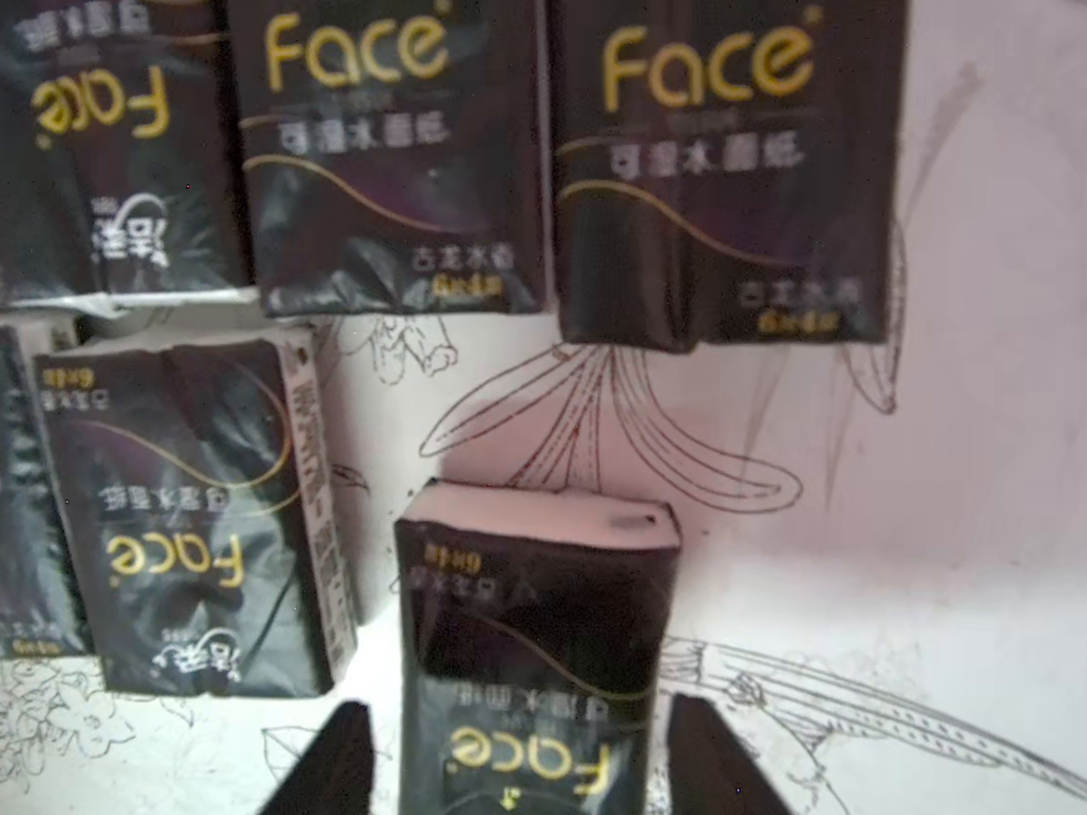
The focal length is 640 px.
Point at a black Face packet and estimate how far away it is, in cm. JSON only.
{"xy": [540, 577], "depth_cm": 9.8}
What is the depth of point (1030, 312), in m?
0.103
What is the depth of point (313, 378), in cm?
11.6
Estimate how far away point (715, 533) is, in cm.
11.8
